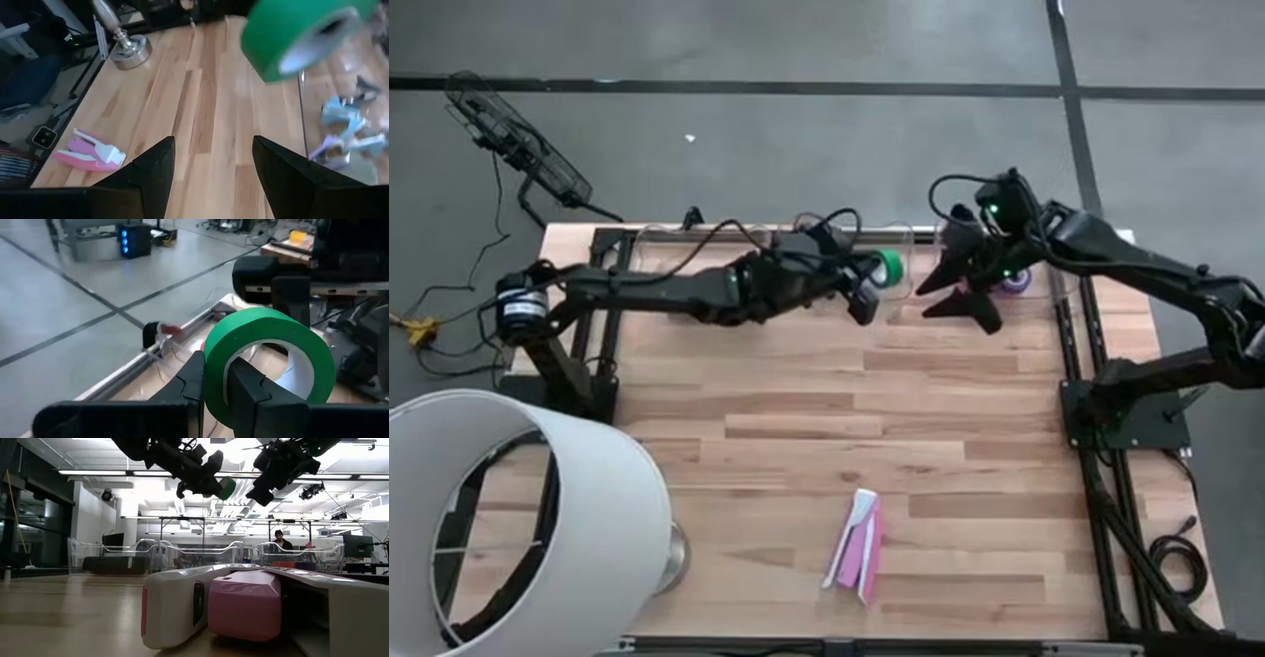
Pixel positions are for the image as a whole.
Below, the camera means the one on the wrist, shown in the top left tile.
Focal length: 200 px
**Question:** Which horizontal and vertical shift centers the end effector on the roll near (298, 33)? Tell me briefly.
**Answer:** The move is 3.1 centimetres right and 5.7 centimetres up.

